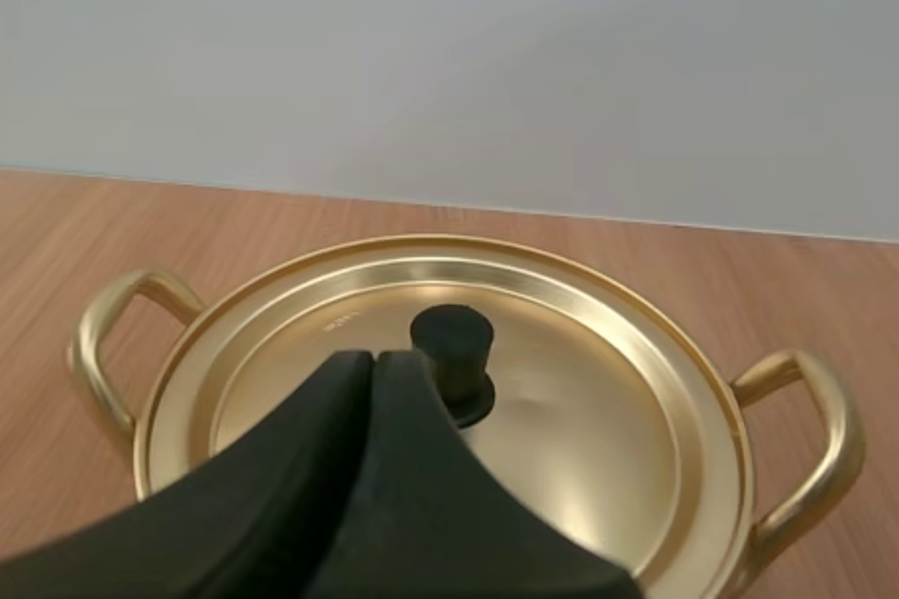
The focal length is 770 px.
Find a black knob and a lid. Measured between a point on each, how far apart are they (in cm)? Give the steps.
Black knob: pixel (452, 344), depth ≈ 21.4 cm
Lid: pixel (605, 407), depth ≈ 22.9 cm
Gap in the image plane ≈ 5.1 cm
Depth gap = 22.9 − 21.4 = 1.5 cm
Total distance = √(gap in the image plane² + depth gap²) = √(5.1² + 1.5²) = 5.3 cm
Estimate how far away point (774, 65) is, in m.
0.397
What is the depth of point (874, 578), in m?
0.258
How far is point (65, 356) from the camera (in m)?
0.321
